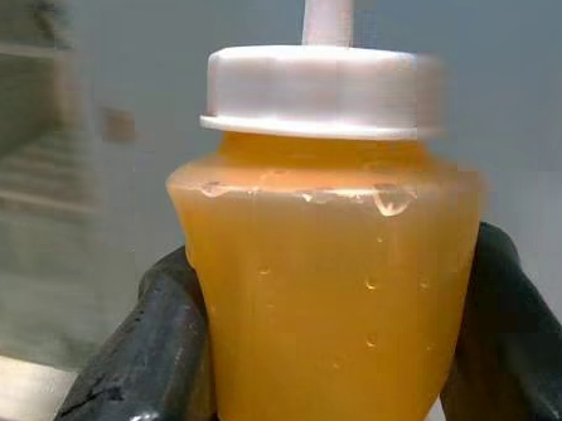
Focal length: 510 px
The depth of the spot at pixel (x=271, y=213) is 0.062 m.
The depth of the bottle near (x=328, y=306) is 0.063 m.
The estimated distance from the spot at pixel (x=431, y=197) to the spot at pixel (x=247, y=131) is 0.025 m.
